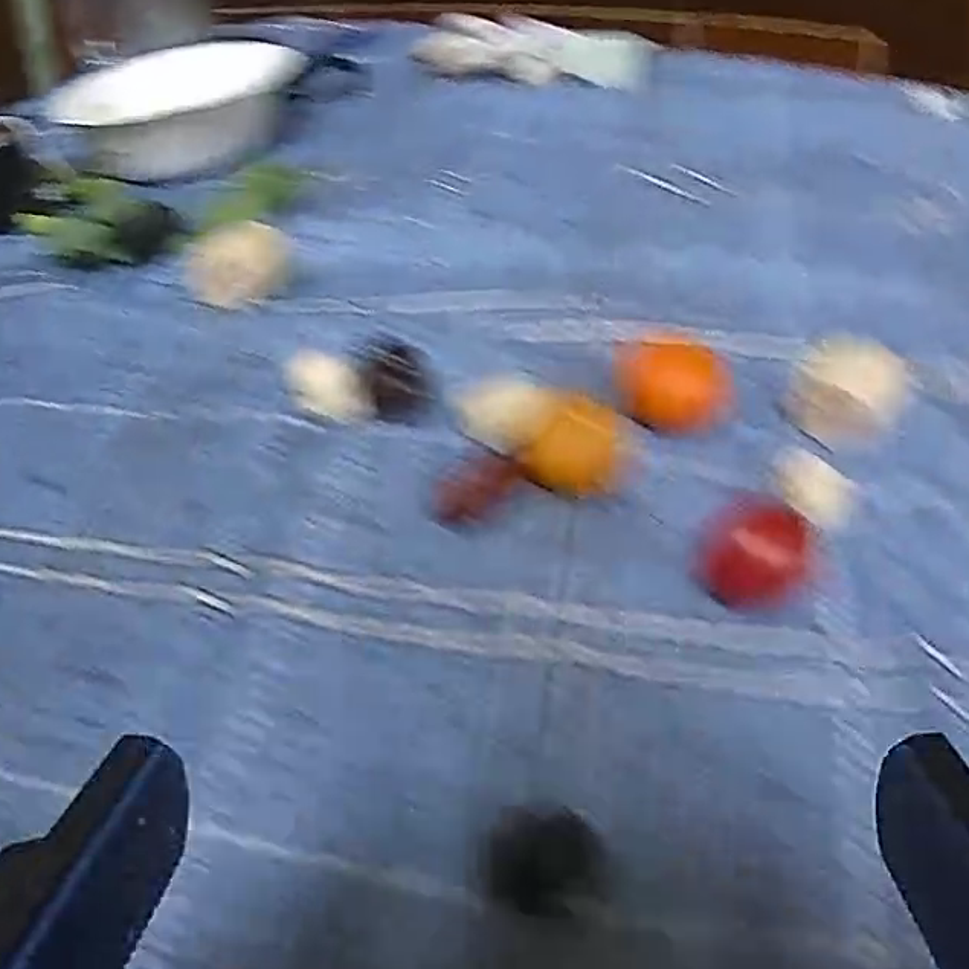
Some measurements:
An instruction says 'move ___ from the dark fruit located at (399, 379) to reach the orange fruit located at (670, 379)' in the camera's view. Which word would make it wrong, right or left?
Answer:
left
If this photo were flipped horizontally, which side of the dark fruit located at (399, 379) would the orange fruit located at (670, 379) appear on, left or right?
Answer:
left
